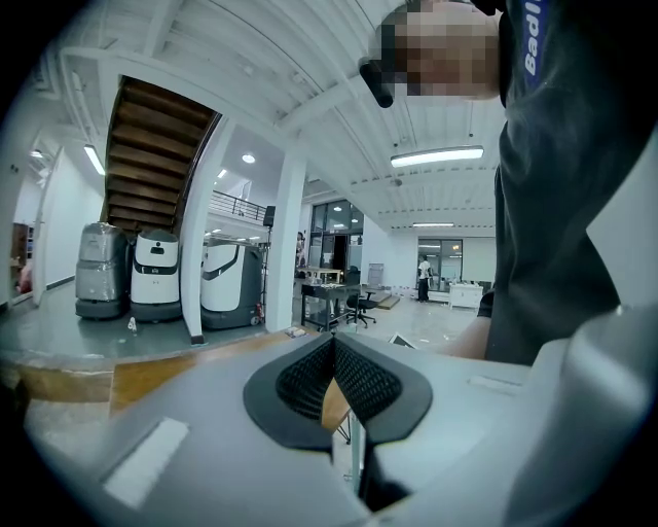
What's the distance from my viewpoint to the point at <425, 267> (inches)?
187.0 in.
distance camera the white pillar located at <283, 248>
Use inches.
64.8 in.
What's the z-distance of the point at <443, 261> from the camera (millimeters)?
4616 mm.
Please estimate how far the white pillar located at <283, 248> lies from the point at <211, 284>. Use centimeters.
89.8 cm.
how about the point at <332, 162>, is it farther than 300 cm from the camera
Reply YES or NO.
NO.
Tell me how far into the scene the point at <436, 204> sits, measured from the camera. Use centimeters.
333.0 cm.
